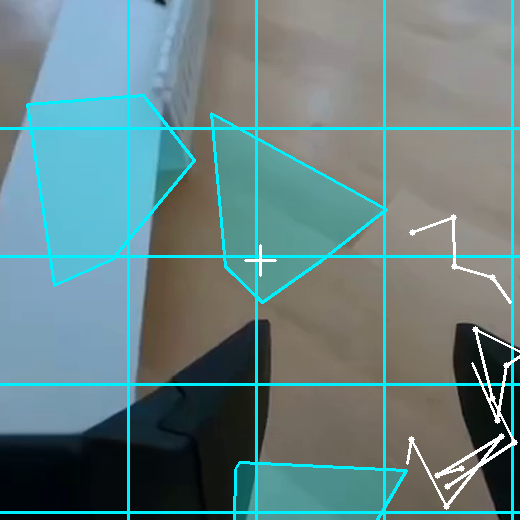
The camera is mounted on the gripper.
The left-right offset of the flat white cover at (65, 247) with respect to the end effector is 9 cm left.
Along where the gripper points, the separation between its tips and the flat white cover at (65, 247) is 6 cm.
